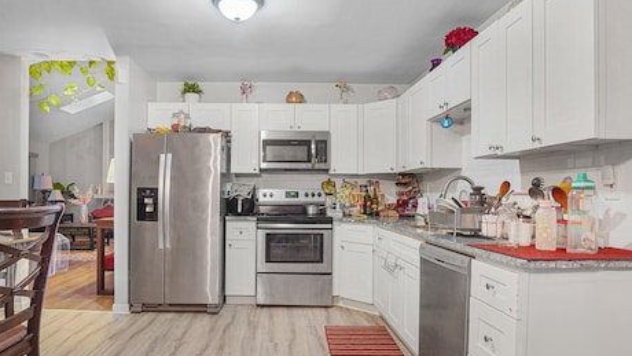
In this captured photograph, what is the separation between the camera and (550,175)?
243cm

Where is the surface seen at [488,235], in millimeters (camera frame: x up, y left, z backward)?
(-337, -980, -2414)

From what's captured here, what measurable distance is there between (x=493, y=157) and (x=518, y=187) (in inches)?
12.9

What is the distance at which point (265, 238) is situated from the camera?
3902mm

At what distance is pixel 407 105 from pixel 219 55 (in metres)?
1.83

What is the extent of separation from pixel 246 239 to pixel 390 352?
1.74 m

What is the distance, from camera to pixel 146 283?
11.9ft

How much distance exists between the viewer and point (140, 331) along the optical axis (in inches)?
122

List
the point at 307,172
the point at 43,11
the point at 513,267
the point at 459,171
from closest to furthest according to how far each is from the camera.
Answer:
the point at 513,267 → the point at 43,11 → the point at 459,171 → the point at 307,172

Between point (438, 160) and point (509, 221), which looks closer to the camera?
point (509, 221)

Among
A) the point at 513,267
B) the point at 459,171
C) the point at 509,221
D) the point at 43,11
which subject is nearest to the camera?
the point at 513,267

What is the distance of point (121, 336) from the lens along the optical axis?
2.99m

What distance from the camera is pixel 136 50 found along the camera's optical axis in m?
3.65

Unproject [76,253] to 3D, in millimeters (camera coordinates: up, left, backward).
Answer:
(-1332, 4223, -6771)

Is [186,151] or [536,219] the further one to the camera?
[186,151]

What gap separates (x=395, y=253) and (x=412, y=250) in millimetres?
387

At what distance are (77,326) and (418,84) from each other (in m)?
3.56

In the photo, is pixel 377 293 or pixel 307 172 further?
pixel 307 172

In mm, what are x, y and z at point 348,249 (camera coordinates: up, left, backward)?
(-692, -301, -3916)

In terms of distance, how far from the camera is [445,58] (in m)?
3.19

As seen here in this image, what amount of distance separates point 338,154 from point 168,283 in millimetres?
2139

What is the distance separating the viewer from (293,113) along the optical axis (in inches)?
170

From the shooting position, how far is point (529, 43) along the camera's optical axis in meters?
2.14
